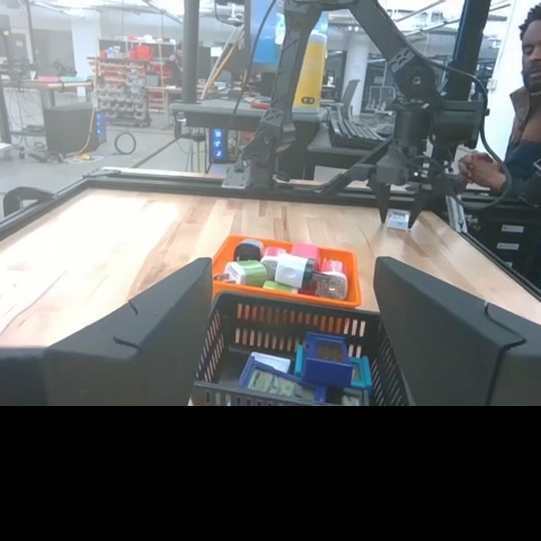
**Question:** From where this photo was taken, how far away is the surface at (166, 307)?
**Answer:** around 2.8 inches

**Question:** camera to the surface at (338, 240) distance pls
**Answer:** around 23.2 inches

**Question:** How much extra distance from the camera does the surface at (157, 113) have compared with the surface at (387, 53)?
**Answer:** around 151.4 inches

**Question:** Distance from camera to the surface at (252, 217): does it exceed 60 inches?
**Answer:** no

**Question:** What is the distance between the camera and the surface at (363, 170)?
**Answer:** around 27.0 inches

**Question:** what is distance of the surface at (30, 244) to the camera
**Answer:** around 19.6 inches

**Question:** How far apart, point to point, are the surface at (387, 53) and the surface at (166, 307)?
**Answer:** around 25.0 inches

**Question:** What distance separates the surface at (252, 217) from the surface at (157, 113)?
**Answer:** around 165.0 inches

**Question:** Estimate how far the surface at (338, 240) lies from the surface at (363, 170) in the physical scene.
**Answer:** around 6.6 inches

